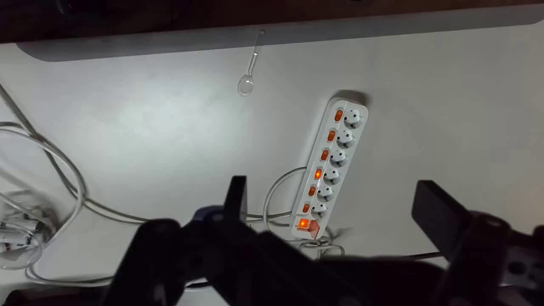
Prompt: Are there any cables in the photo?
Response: Yes, several grey cables.

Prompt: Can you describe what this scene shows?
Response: A white power strip with a row of sockets and orange switches lies on a pale surface, with grey cables running around it. A small clear spoon-shaped item lies near the top, and more cables are bunched at the left. Dark gripper parts reach in from the bottom edge.

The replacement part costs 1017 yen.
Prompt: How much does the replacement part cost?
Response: The replacement part costs 1017 yen.

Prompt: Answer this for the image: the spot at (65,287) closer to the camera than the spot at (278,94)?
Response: nope

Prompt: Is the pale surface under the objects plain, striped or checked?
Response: Plain

